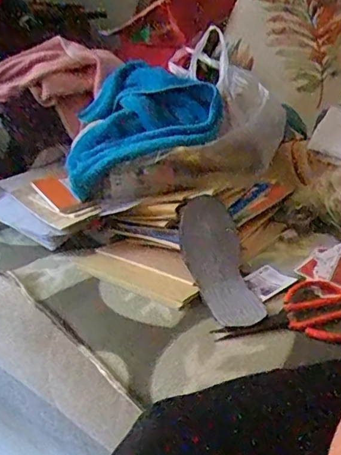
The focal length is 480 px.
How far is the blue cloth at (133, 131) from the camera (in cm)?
78.7
